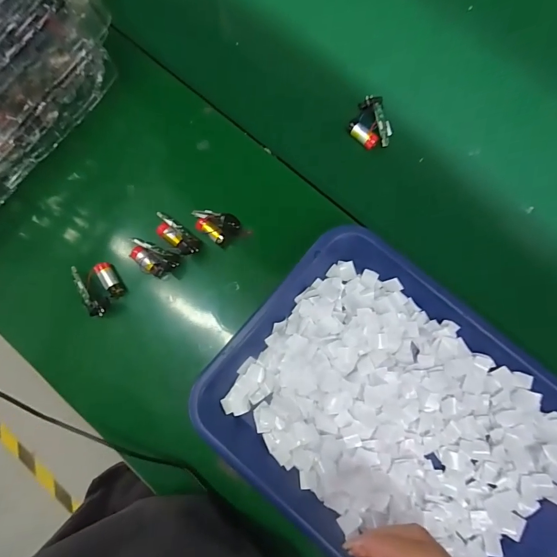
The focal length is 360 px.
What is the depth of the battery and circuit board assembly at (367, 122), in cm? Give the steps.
Endpoints: (369, 95), (369, 150)
Physical size: about 6.0 cm
Size in pixels = 150 - 95 = 55 px
Distance = focal length * physical size / size in pixels = 360 * 6.0 / 55 = 39.3 cm
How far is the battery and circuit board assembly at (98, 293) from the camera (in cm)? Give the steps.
Endpoints: (74, 266), (99, 316)
Physical size: about 5.8 cm
Size in pixels = sqrt((99 - 74)^2 + (316 - 266)^2) = 56 px
Distance = focal length * physical size / size in pixels = 360 * 5.8 / 56 = 37.3 cm
